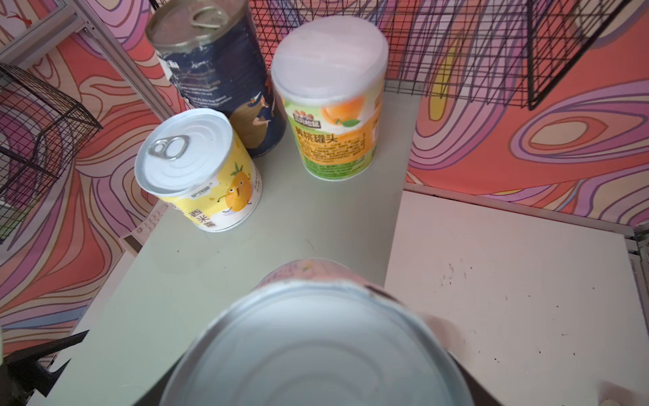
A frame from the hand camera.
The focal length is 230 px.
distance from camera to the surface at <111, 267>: 0.677 metres
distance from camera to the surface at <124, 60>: 0.579 metres
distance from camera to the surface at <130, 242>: 0.602 metres
